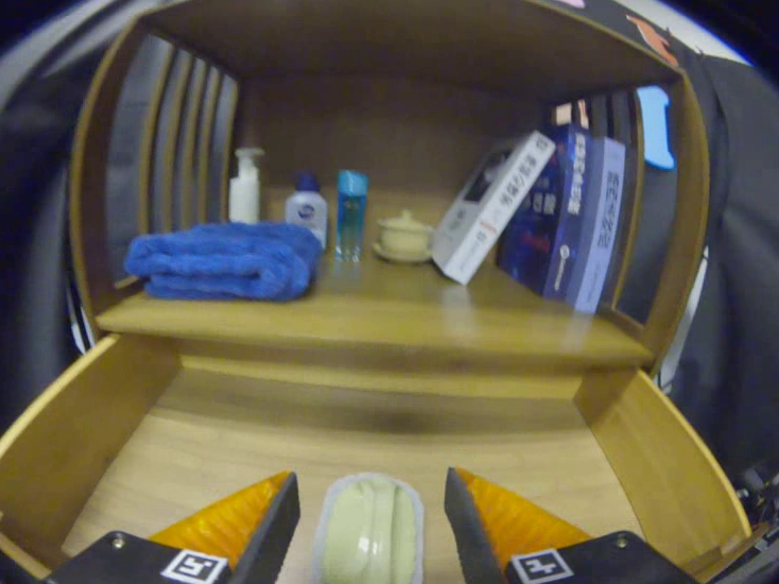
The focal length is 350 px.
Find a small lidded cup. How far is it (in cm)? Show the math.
Pixel: (403, 236)
Edges: (378, 235), (430, 238)
Size in pixels = √((430 - 378)² + (238 - 235)²) = 52 px
Real size ≈ 7.2 cm
Distance = focal length × real size / size in pixels = 350 × 7.2 / 52 = 48.5 cm
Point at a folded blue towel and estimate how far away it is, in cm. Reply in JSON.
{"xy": [224, 258], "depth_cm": 27.3}
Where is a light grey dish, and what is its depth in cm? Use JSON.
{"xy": [369, 539], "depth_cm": 20.5}
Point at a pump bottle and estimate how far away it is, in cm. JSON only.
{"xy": [243, 188], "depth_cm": 43.1}
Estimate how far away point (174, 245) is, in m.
0.268
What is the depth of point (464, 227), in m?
0.416
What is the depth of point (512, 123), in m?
0.441
